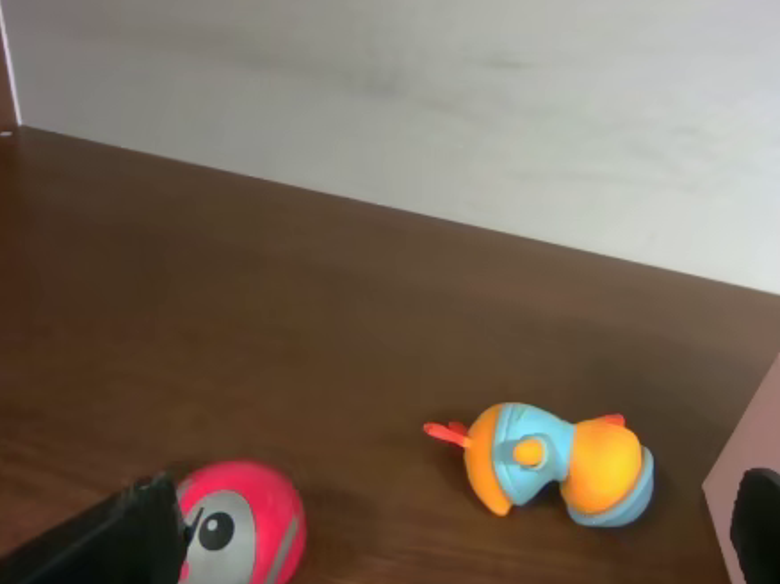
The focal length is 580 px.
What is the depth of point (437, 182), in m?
0.607
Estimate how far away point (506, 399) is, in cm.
38.9
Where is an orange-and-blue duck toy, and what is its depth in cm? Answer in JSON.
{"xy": [528, 449], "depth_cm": 28.2}
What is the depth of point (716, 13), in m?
0.502
